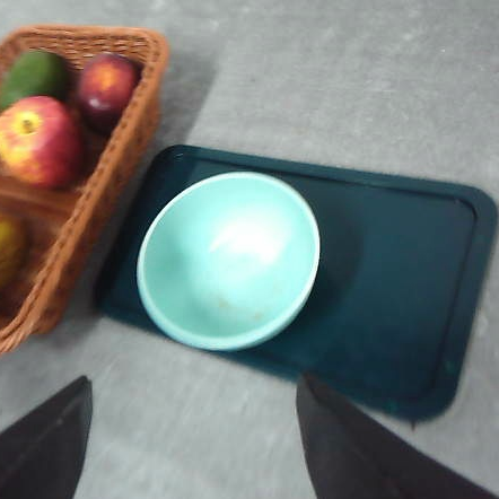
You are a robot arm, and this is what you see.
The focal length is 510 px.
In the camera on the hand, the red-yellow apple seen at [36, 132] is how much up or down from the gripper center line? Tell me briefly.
2.6 cm up in the wrist view.
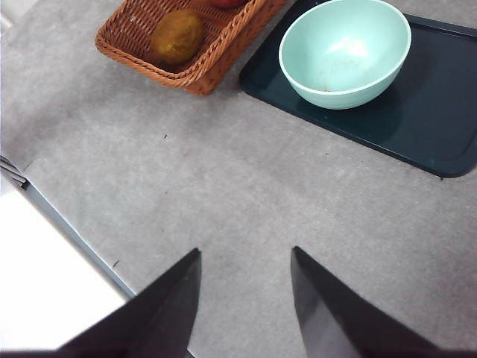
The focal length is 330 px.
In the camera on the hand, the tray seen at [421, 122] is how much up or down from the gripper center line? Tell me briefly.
0.5 cm up in the wrist view.
